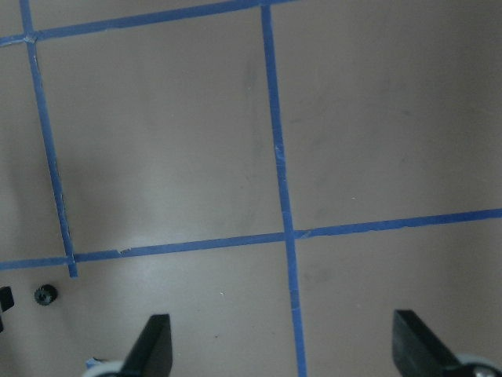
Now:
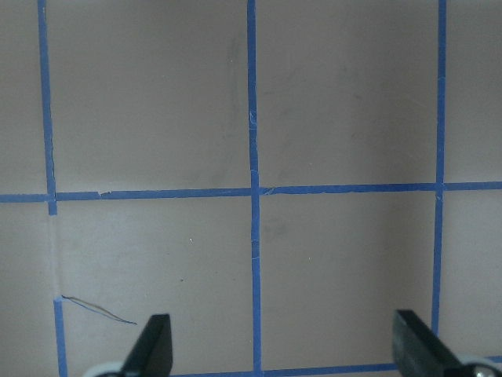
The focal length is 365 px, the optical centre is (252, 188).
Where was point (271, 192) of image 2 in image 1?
[308, 234]
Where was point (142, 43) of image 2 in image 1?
[144, 81]
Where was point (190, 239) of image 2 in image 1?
[222, 294]
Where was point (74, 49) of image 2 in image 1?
[72, 98]
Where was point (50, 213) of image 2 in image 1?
[71, 275]
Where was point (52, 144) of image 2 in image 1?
[64, 204]
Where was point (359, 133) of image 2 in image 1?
[411, 157]
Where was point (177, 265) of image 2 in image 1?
[210, 322]
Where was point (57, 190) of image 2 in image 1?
[75, 251]
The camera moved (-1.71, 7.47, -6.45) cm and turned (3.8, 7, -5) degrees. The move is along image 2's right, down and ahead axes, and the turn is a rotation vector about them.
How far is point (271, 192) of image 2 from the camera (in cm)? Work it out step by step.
Match in image 1: (308, 234)
Lens distortion: small
Without the rotation = (308, 234) rotated by (-3.8, -7, 5) degrees = (258, 261)
Shift in y = 261 - 192 = 69 px
Pixels from centre = 261 - 188 = 73 px
Depth = (focal length × move down - pixels from centre × move ahead) / shift = (365 × 7.47 - 73 × (-6.45)) / 69 = (2726.55 - (-470.85)) / 69 = 3197.4 / 69 = 46.3 cm
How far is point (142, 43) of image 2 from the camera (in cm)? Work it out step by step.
Match in image 1: (144, 81)
Lens distortion: small
Without the rotation = (144, 81) rotated by (-3.8, -7, 5) degrees = (105, 92)
Shift in y = 92 - 43 = 49 px
Pixels from centre = 92 - 188 = -96 px
Depth = (focal length × move down - pixels from centre × move ahead) / shift = (365 × 7.47 - (-96) × (-6.45)) / 49 = (2726.55 - 619.2) / 49 = 2107.35 / 49 = 43.0 cm
